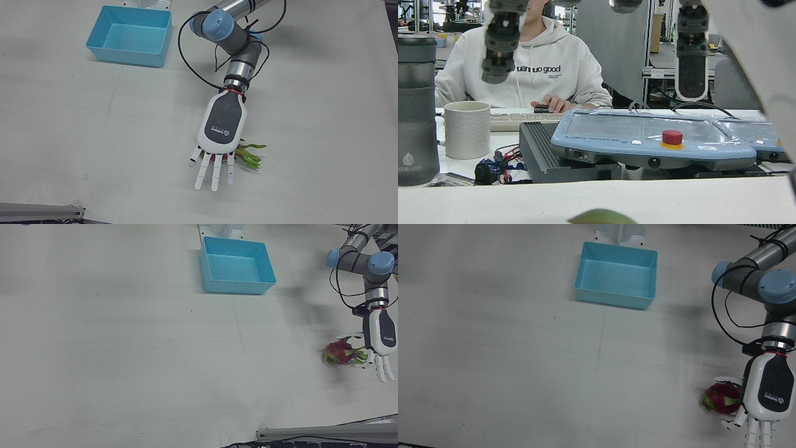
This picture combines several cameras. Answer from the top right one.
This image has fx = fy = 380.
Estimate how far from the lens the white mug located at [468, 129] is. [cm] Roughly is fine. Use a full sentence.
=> Measured from the camera, the white mug located at [468, 129] is 69 centimeters away.
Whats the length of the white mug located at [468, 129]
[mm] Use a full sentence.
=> The maximum extent of the white mug located at [468, 129] is roughly 116 millimeters.
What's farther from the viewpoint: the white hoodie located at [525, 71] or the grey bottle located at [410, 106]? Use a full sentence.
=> Checking the white hoodie located at [525, 71] against the grey bottle located at [410, 106], the farther from the camera turns out to be the white hoodie.
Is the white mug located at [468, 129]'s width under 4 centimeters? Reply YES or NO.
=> NO
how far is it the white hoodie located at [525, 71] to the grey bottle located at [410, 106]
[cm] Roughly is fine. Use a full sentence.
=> The straight-line distance between the white hoodie located at [525, 71] and the grey bottle located at [410, 106] is 77 centimeters.
